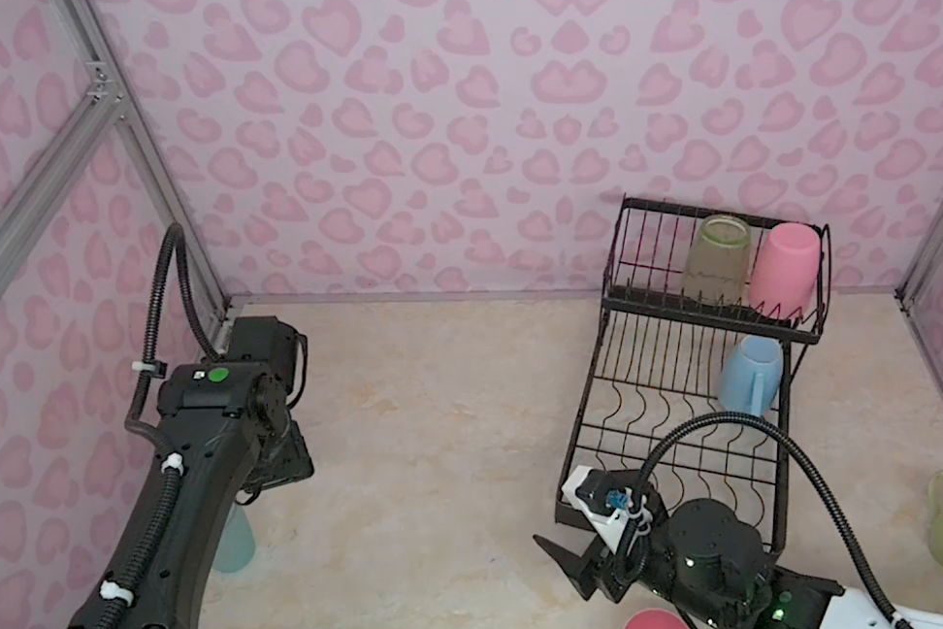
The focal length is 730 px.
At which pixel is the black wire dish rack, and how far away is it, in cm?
(825, 242), 87.0 cm
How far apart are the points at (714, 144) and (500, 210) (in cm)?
33.4
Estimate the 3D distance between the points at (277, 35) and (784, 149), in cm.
71.4
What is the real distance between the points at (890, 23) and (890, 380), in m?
0.51
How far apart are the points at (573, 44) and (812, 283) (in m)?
0.43
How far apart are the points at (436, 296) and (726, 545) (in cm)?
79.0
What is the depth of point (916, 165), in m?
1.08
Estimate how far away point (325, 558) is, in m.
0.94
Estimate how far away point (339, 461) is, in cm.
103.8
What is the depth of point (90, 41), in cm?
89.0
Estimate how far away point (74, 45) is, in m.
0.89
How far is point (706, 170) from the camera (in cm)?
108.8
